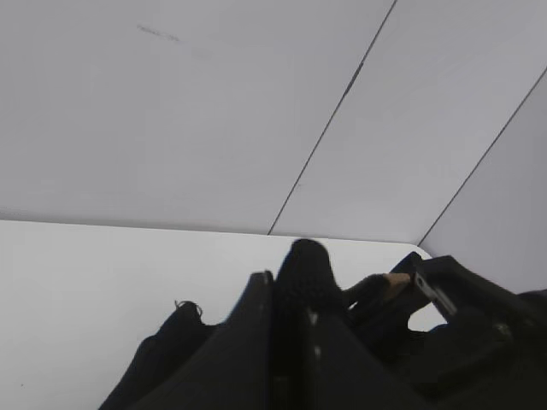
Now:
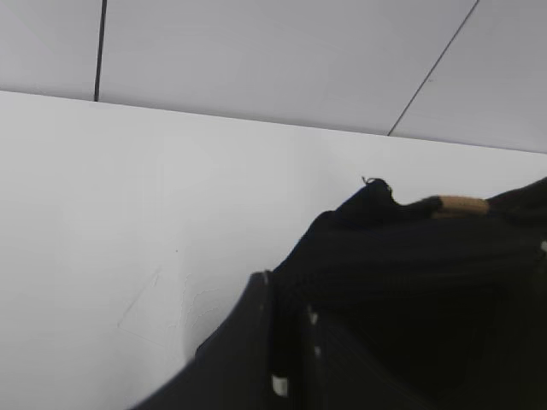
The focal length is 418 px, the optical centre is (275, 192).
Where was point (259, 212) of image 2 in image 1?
[130, 325]
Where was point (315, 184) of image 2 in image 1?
[194, 288]
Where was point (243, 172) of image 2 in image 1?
[114, 283]
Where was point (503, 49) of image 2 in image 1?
[355, 159]
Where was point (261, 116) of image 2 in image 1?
[140, 222]
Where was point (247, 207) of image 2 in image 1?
[116, 321]
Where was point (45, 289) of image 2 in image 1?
out of view
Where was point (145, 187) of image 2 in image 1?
out of view
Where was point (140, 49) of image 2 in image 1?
out of view
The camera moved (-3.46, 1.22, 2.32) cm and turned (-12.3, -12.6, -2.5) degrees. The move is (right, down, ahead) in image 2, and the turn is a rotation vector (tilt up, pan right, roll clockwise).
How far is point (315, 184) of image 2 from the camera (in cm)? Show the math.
In image 1: (194, 288)
Lens distortion: small
With the camera's turn undone = (194, 288) rotated by (12.3, 12.6, 2.5) degrees = (286, 194)
Shift in x = 286 - 315 = -29 px
Pixels from centre = 286 - 275 = 11 px
Depth = (focal length * move right - pixels from centre * move ahead) / shift = (418 * (-3.46) - 11 * 2.32) / (-29) = (-1446.28 - 25.52) / (-29) = -1471.8 / (-29) = 50.8 cm
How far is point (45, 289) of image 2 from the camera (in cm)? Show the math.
In image 1: out of view, so can't triangulate
Depth: about 31.7 cm
